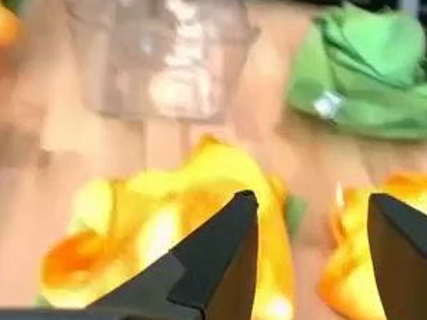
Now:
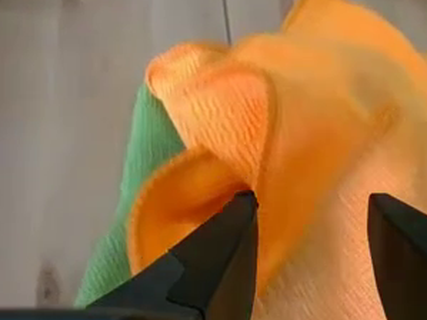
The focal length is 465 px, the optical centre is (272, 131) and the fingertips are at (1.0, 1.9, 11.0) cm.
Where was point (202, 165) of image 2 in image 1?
[89, 238]
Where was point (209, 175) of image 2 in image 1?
[95, 243]
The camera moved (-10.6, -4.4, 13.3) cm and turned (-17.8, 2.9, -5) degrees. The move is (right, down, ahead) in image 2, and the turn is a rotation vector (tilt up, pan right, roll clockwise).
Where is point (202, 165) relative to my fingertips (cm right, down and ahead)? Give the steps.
Same point in image 1: (89, 238)
Lens distortion: small
Without the rotation = (89, 238) rotated by (17.8, -2.9, 5) degrees = (62, 75)
Parallax in x = 62 - 202 = -140 px
Pixels from centre = 62 - 272 = -210 px
Depth = (focal length * move right - pixels from centre * move ahead) / parallax = (465 * (-10.6) - (-210) * 13.3) / (-140) = (-4929 - (-2793)) / (-140) = -2136 / (-140) = 15.3 cm
Right of the camera = (x - centre x) * depth / focal length = (202 - 272) * 15.3 / 465 = -2.3 cm
Down from the camera = (y - centre y) * depth / focal length = (165 - 131) * 15.3 / 465 = 1.1 cm
From the fingertips = (right, down, depth) - fingertips = (-2.3, 1.1, 15.3) - (1.0, 1.9, 11.0) = (-3.3, -0.8, 4.3) cm
Is that point where the fingertips would close? no
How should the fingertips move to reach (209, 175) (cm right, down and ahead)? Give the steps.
Same point in image 1: (95, 243)
Lens distortion: small
Without the rotation = (95, 243) rotated by (17.8, -2.9, 5) degrees = (69, 80)
Parallax in x = 69 - 209 = -140 px
Pixels from centre = 69 - 272 = -203 px
Depth = (focal length * move right - pixels from centre * move ahead) / parallax = (465 * (-10.6) - (-203) * 13.3) / (-140) = (-4929 - (-2699.9)) / (-140) = -2229.1 / (-140) = 15.9 cm
Right of the camera = (x - centre x) * depth / focal length = (209 - 272) * 15.9 / 465 = -2.2 cm
Down from the camera = (y - centre y) * depth / focal length = (175 - 131) * 15.9 / 465 = 1.5 cm
From the fingertips = (right, down, depth) - fingertips = (-2.2, 1.5, 15.9) - (1.0, 1.9, 11.0) = (-3.2, -0.4, 4.9) cm
Is that point where the fingertips would close? no
